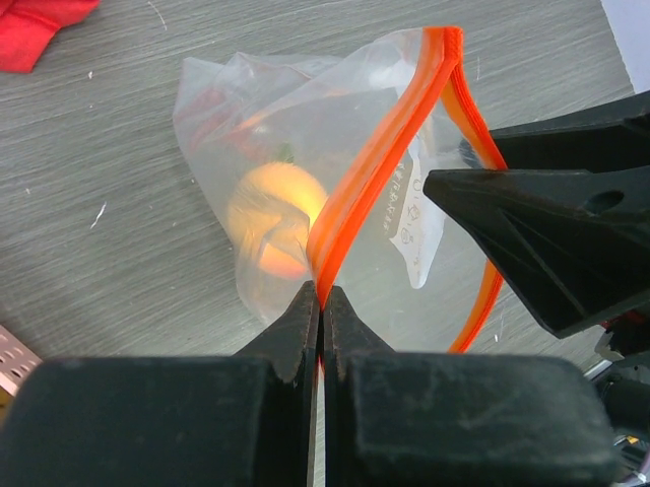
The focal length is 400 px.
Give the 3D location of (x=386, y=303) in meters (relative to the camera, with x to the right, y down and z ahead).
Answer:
(0.063, 0.060, 0.410)

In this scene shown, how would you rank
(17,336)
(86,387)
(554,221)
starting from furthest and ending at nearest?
(17,336)
(554,221)
(86,387)

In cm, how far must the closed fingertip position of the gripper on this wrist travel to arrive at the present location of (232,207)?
23.9

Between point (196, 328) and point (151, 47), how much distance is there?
0.259 meters

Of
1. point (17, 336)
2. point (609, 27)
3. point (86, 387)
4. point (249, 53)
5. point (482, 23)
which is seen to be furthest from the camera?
point (609, 27)

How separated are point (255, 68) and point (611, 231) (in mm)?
354

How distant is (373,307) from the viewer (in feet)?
1.329

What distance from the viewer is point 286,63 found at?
1.293 feet

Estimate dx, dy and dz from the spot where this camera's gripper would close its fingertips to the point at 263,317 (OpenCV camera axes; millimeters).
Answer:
(-55, 50, 221)

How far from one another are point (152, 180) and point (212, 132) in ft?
0.229

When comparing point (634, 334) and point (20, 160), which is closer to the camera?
point (634, 334)

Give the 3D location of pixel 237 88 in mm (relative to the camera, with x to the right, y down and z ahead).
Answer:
(-84, -149, 378)

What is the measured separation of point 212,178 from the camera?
0.367m

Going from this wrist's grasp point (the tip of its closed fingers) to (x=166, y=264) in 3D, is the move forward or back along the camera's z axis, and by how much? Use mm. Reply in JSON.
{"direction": "forward", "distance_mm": 201}

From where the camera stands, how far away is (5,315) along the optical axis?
1.026 feet

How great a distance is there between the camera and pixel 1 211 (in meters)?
0.317

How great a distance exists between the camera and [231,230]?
0.368m

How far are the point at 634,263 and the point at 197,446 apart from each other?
5.23 inches

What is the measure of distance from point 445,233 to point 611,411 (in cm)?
28.9

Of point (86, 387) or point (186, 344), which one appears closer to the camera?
point (86, 387)

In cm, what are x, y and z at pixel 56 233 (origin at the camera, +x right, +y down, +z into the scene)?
(-22.3, -0.9, 32.7)

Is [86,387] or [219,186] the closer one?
[86,387]

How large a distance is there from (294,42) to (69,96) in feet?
0.698

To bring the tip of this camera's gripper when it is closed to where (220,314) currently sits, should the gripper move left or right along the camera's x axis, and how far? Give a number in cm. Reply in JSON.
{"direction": "left", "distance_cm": 9.3}

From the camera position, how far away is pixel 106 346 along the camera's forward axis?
0.332 metres

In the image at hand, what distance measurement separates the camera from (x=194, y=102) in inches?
14.46

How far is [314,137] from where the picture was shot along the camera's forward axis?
387 mm
